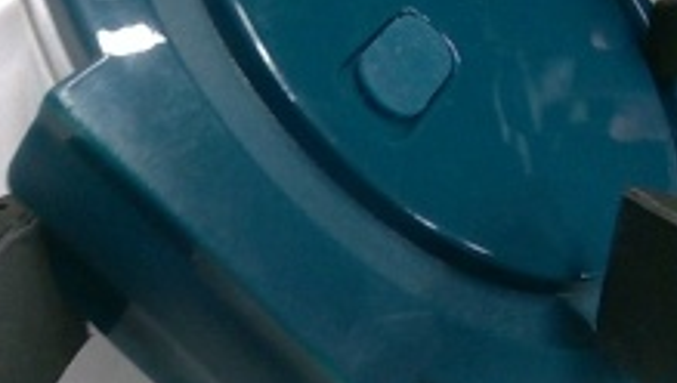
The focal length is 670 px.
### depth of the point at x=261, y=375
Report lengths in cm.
7

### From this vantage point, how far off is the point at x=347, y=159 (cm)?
8

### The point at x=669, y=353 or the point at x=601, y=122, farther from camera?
point at x=601, y=122

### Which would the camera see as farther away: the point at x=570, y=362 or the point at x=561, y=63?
point at x=561, y=63

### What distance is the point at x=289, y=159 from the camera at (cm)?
8

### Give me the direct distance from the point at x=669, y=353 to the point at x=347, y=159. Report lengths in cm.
5

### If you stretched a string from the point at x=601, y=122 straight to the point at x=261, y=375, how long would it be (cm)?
8

